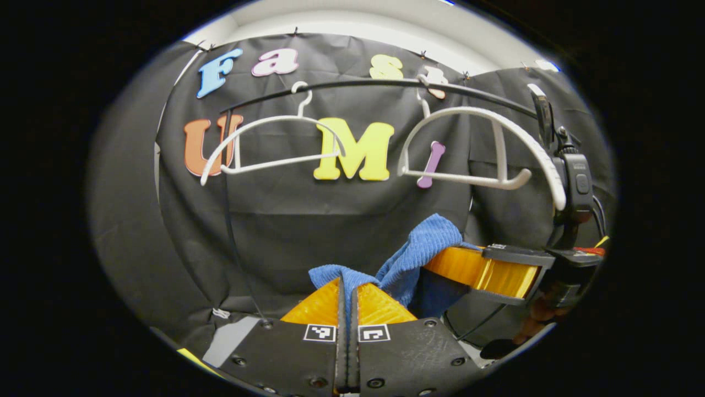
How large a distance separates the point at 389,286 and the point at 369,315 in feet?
0.212

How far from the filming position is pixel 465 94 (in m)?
0.168

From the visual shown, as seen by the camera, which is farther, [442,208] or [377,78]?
[442,208]

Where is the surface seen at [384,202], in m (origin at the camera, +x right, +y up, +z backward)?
(0.152, 0.003, -0.794)

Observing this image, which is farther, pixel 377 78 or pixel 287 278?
pixel 287 278

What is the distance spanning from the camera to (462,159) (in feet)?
2.762

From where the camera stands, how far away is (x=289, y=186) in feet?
2.169

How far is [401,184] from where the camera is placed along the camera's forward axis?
0.791 m

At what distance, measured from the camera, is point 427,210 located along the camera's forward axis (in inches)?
34.69

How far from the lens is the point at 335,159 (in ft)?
2.169

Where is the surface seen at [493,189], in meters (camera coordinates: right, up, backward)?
(0.799, 0.081, -0.755)

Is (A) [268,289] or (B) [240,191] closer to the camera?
(B) [240,191]

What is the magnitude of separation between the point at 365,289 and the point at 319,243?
2.302 ft

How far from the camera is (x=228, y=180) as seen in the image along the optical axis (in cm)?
58.4

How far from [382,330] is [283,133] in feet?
2.308

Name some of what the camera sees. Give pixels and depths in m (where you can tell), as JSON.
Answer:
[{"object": "black rail", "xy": [374, 82], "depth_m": 0.209}, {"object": "blue ribbed cloth", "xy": [418, 248]}, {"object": "bare white hanger", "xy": [484, 149]}]

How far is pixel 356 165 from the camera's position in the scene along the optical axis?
69.2cm

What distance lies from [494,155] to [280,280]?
4.443 ft
